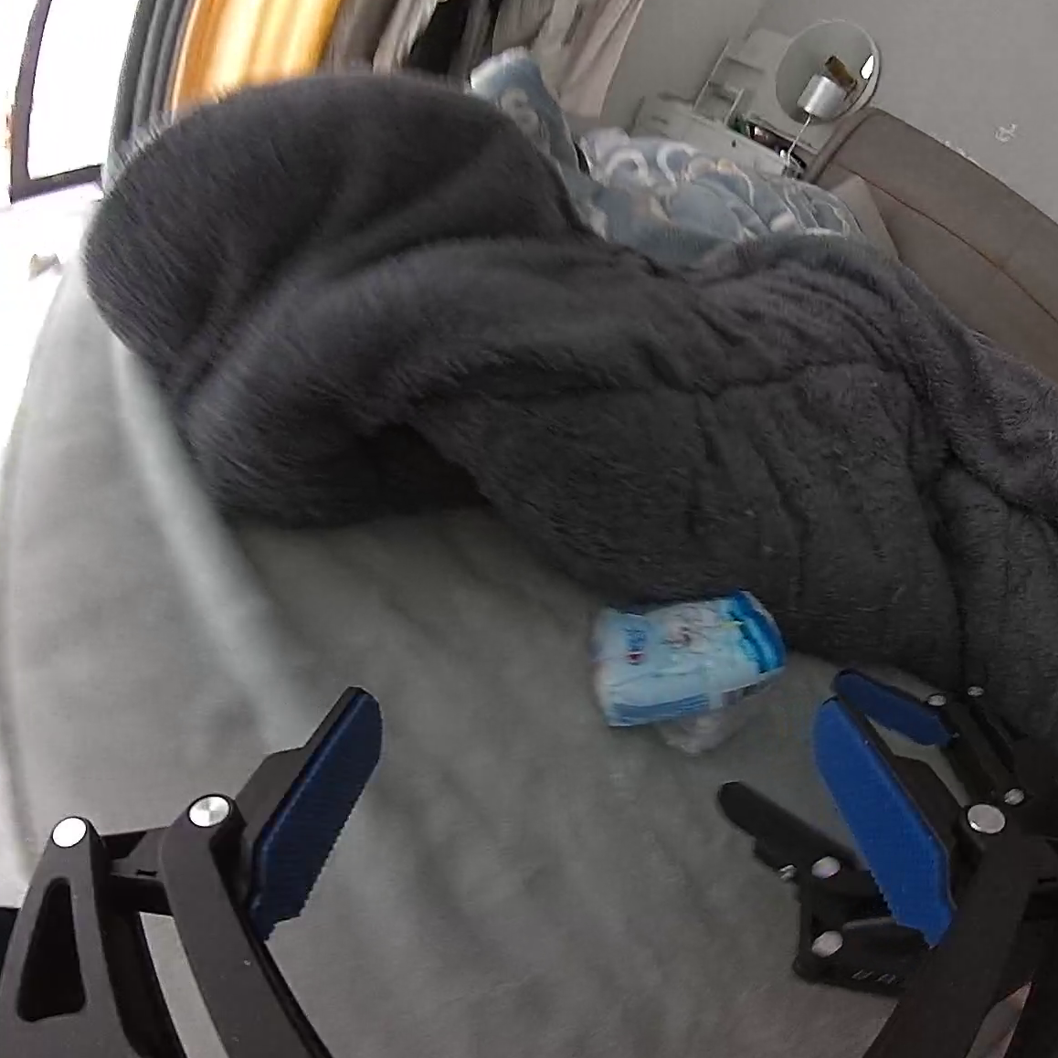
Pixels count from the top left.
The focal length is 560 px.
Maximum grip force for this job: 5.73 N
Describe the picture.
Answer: A gripper with blue pads reaches over a bed with a light blue packet lying beside a rumpled dark grey fluffy blanket.
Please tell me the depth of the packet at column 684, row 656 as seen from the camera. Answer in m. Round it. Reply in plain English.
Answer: I'd estimate 0.21 m.
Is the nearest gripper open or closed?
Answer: It's open
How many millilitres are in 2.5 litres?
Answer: 2500 millilitres
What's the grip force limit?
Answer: 5.73 N
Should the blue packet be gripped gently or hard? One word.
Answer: Gently
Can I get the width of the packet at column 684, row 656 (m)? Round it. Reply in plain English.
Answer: Probably around 0.07 m.
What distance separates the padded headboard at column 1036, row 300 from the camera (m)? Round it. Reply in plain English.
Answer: Approximately 1.15 m.
